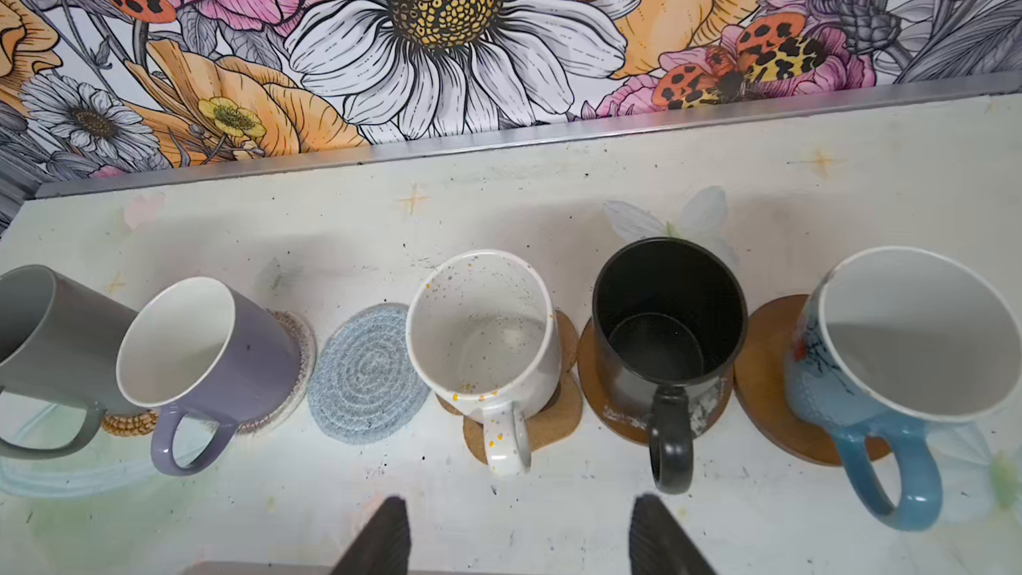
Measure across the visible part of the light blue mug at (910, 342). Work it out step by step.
True span: about 11.5 cm
Endpoints: (841, 461), (958, 263)
Apparent span = sqrt((958 - 841)^2 + (461 - 263)^2) = 230 px
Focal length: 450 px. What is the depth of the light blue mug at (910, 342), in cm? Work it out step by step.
Distance from the camera = focal length * true span / apparent span = 450 * 11.5 / 230 = 22.5 cm
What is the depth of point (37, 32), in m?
0.416
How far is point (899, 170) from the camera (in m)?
0.374
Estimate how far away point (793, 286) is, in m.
0.345
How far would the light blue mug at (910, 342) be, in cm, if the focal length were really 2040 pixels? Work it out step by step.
Distance from the camera = focal length * true span / apparent span = 2040 * 11.5 / 230 = 102.0 cm
